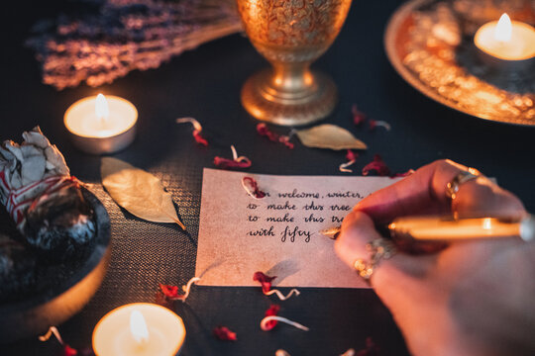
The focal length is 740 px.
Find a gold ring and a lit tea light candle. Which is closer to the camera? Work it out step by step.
Gold ring: at (374, 257), depth ~ 32.9 cm
Lit tea light candle: at (101, 124), depth ~ 41.2 cm
Compare the depths: 32.9 < 41.2
Closer: gold ring
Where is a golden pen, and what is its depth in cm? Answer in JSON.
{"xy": [456, 228], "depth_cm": 31.1}
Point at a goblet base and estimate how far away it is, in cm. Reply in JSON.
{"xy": [288, 99], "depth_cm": 44.5}
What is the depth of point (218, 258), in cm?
35.9
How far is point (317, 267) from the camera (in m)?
0.357
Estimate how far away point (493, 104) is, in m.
0.423
